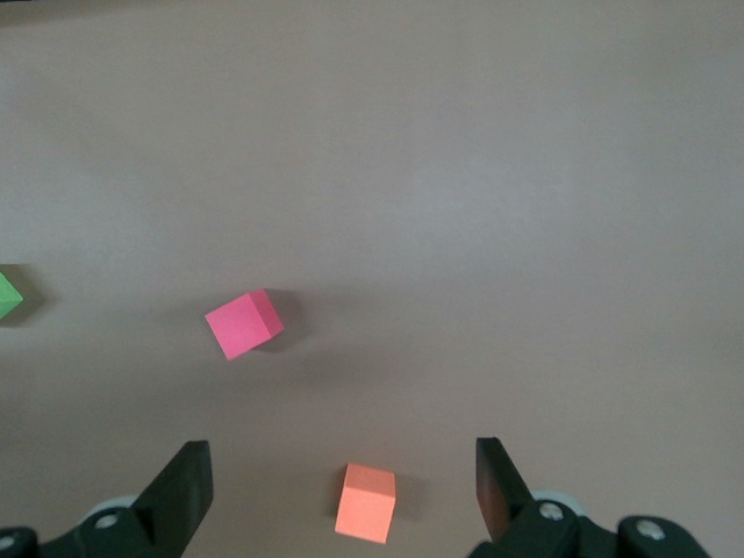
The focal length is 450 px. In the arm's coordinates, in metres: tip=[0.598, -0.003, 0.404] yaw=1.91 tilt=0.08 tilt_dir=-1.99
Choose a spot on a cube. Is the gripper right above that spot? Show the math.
Cube: at (247, 322)
Going straight down, the gripper lands at: (381, 307)
Error right in the picture ≈ -0.151 m
Error up in the picture ≈ -0.007 m
Picture right, in the arm's axes = (cos(yaw), sin(yaw)) = (cos(1.91), sin(1.91)) = (-0.333, 0.943)
Picture up, in the arm's axes = (-sin(yaw), cos(yaw)) = (-0.943, -0.333)
Move = error right * picture right + error up * picture up = -0.151 * (-0.333, 0.943) + (-0.007) * (-0.943, -0.333) = (0.057, -0.140) m
Goal = tip + move = (0.598, -0.003) + (0.057, -0.140) = (0.655, -0.143) m
Length of the move = sqrt(0.057^2 + (-0.140)^2) = 0.151 m
Lined up (within 0.02 m)? 0.151 >= 0.02, so no
